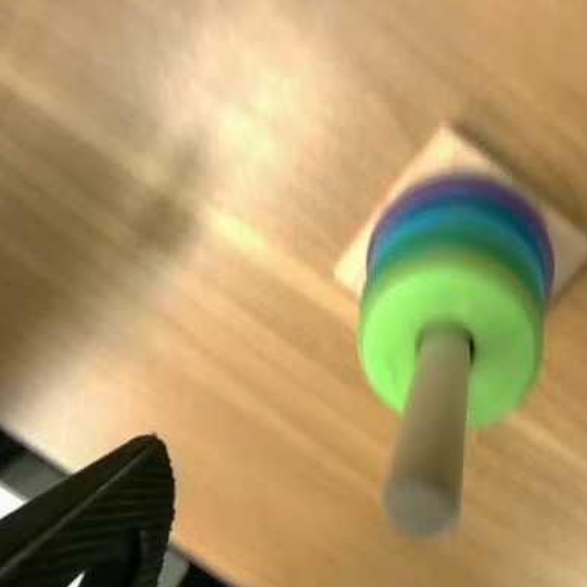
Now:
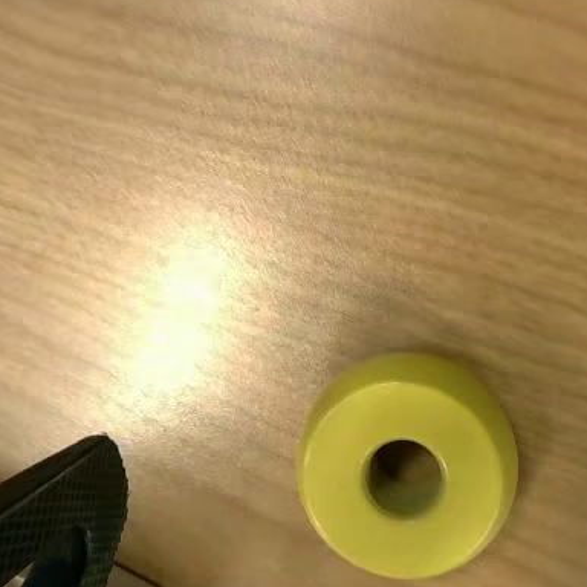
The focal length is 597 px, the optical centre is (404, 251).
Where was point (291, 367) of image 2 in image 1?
out of view
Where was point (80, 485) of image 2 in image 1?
on the gripper
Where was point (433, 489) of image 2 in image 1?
out of view
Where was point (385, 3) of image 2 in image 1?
out of view
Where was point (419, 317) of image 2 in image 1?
out of view
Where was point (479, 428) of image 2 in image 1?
out of view
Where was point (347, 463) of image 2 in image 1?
out of view
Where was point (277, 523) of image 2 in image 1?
out of view
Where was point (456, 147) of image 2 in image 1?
out of view
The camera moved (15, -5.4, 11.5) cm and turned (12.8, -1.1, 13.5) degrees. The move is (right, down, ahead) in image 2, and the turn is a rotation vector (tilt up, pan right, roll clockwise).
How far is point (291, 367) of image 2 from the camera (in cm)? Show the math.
Match in image 1: out of view, so can't triangulate
Depth ≈ 14.6 cm
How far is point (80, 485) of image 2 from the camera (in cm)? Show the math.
Match in image 1: it moves with the camera, so can't triangulate
Depth ≈ 8.4 cm
